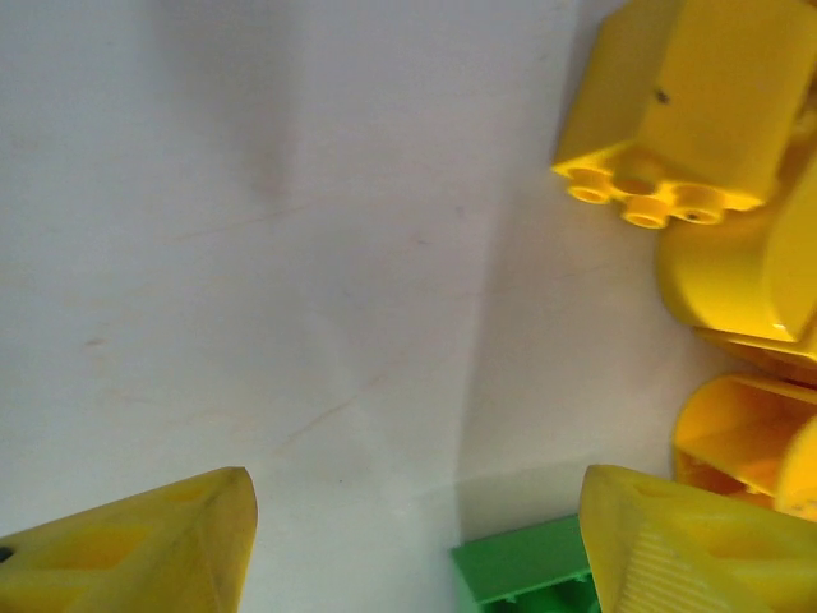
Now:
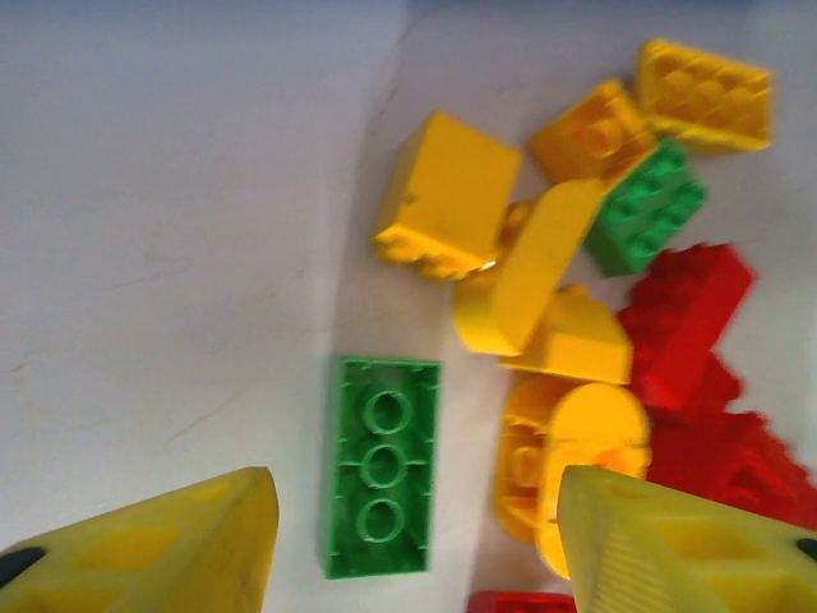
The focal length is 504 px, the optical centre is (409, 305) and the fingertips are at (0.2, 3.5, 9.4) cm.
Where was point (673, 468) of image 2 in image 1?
out of view
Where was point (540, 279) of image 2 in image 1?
out of view
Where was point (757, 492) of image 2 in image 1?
out of view
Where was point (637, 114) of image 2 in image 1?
out of view
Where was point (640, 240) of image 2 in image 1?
out of view
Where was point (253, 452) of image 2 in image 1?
[391, 455]
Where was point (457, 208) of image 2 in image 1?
[727, 112]
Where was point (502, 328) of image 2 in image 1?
[775, 301]
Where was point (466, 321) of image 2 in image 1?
[707, 287]
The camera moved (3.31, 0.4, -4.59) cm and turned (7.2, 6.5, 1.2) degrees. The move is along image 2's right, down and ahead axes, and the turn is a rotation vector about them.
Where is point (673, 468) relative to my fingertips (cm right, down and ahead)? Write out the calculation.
In image 1: out of view, so can't triangulate
Depth ~ 17.7 cm
Right of the camera = (x - centre x) * depth / focal length = (673 - 409) * 17.7 / 504 = 9.3 cm
Down from the camera = (y - centre y) * depth / focal length = (468 - 305) * 17.7 / 504 = 5.7 cm
From the fingertips = (right, down, depth) - fingertips = (9.3, 5.7, 17.7) - (0.2, 3.5, 9.4) = (9.1, 2.2, 8.3) cm
If I closed now, would that point be between the fingertips? no
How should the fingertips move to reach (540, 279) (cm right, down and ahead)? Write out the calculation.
In image 1: out of view, so can't triangulate
Depth ~ 15.7 cm
Right of the camera = (x - centre x) * depth / focal length = (540 - 409) * 15.7 / 504 = 4.1 cm
Down from the camera = (y - centre y) * depth / focal length = (279 - 305) * 15.7 / 504 = -0.8 cm
From the fingertips = (right, down, depth) - fingertips = (4.1, -0.8, 15.7) - (0.2, 3.5, 9.4) = (3.9, -4.3, 6.3) cm
If I closed now, would that point be between the fingertips? no
